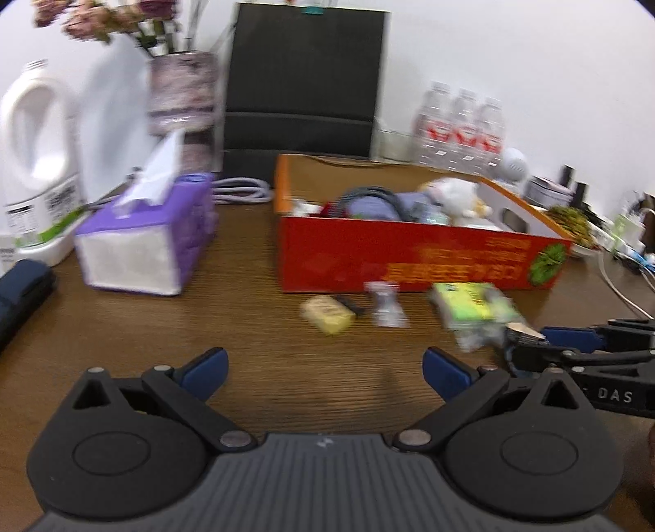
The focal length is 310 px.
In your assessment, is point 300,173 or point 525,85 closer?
point 300,173

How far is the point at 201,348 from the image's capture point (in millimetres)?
198

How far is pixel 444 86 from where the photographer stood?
48.5 cm

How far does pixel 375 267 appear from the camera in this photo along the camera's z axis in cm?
25.1

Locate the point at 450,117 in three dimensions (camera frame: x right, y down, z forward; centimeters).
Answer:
(24.7, -31.0, 51.3)

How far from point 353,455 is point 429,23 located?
2.278ft

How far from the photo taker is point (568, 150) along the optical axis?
58.0cm

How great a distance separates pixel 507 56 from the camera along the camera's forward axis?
1.514 ft

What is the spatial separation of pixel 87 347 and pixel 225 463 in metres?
0.21

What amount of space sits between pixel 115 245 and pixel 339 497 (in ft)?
0.80

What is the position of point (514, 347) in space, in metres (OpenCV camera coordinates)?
(0.136, 0.053, 0.187)

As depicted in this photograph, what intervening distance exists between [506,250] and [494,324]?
0.266 feet

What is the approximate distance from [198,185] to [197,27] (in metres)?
0.44

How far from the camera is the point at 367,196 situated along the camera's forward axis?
0.882 ft

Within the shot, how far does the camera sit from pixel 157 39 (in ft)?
1.09

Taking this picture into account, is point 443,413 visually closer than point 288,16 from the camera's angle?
Yes

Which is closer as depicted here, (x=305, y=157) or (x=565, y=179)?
(x=305, y=157)

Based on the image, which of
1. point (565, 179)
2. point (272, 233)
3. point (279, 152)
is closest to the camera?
point (272, 233)

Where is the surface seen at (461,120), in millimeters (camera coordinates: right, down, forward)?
(274, -310, 516)

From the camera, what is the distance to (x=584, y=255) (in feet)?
1.24

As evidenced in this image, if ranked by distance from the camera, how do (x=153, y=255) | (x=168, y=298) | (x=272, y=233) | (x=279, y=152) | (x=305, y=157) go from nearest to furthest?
(x=153, y=255) < (x=168, y=298) < (x=272, y=233) < (x=305, y=157) < (x=279, y=152)

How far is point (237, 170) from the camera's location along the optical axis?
0.47 m

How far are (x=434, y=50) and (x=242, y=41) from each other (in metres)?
0.38
